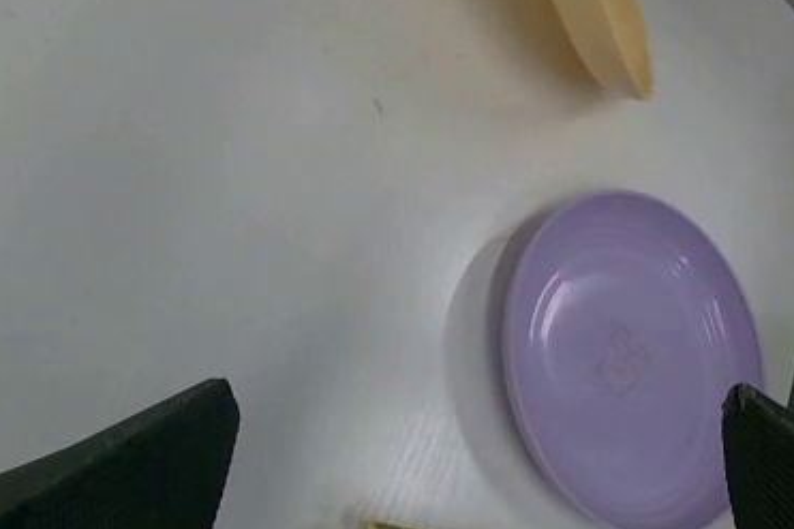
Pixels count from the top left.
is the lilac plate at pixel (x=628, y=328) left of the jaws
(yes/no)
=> No.
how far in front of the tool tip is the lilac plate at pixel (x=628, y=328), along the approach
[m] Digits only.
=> 0.221
